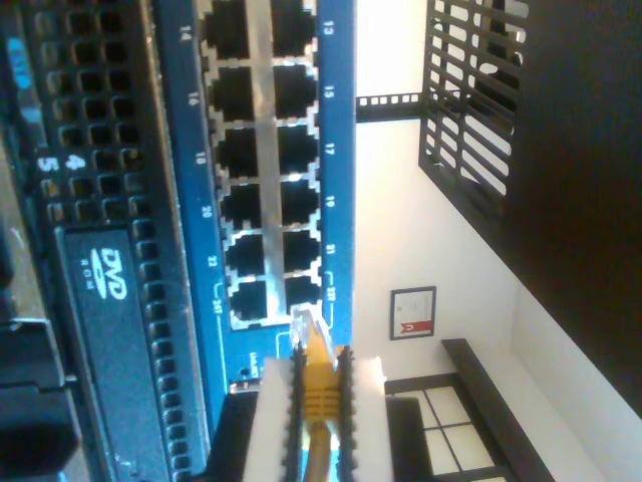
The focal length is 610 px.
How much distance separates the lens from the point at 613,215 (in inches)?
11.69

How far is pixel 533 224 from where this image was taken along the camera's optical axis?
37.7 cm

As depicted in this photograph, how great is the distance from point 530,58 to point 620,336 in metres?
0.165

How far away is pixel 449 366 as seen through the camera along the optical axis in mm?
3527

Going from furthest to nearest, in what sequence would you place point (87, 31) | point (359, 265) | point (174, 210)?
point (359, 265), point (174, 210), point (87, 31)

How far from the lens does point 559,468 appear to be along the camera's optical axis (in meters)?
2.798

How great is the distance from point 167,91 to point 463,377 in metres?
3.242

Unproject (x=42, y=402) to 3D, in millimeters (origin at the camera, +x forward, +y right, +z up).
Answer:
(154, -71, -41)

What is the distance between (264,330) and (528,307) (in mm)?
3289

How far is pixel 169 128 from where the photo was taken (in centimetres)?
13.7

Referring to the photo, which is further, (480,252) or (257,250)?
(480,252)

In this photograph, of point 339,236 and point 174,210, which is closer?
point 174,210

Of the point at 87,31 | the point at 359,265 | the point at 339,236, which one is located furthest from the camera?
the point at 359,265

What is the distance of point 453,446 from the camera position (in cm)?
287.2

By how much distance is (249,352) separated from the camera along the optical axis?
0.565 feet

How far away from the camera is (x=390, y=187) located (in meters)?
2.874

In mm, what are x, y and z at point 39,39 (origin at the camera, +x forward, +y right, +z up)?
(116, -55, 37)

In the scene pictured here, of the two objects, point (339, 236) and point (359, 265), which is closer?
point (339, 236)

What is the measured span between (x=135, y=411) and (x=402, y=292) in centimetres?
310.2

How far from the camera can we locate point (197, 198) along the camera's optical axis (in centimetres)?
14.7

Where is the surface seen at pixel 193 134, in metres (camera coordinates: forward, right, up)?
(0.140, -0.031, 0.024)

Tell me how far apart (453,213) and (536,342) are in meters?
0.851

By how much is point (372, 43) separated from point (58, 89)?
2.368 m
